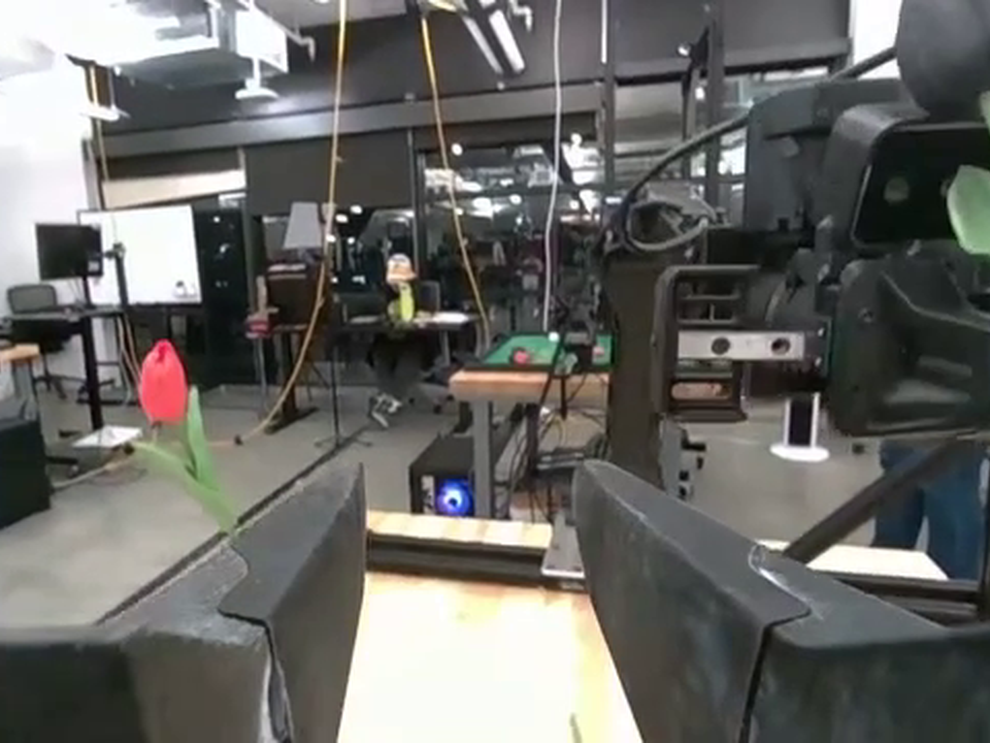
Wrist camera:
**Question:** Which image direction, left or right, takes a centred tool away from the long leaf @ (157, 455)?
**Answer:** Right.

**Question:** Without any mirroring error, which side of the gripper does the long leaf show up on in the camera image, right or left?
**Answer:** Left.

